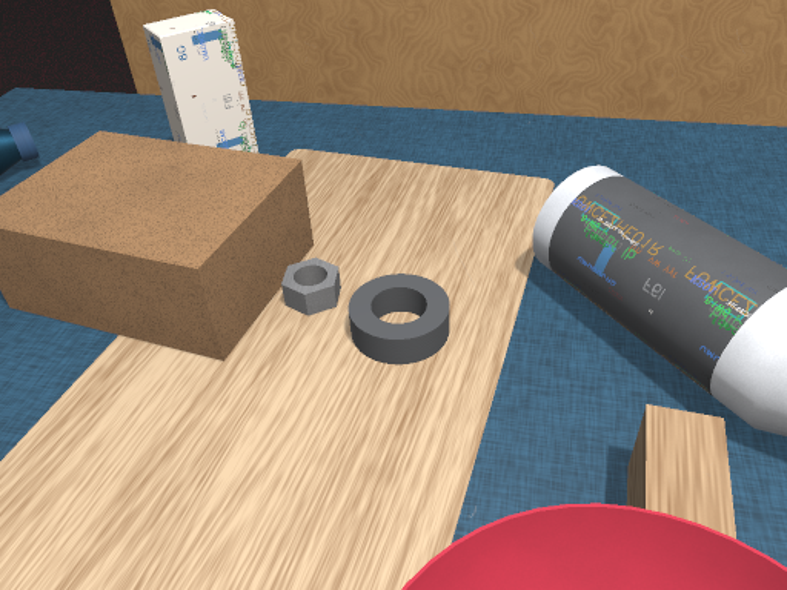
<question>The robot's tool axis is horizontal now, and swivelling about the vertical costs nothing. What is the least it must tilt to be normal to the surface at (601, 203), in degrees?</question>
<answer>65°</answer>
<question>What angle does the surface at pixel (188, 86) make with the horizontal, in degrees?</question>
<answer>90°</answer>
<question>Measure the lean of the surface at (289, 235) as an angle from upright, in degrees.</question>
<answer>0°</answer>
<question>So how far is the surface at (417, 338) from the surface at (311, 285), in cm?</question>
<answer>10cm</answer>
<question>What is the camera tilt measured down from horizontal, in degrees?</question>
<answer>39°</answer>
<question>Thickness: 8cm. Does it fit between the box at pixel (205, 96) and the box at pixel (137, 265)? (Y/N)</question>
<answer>N</answer>
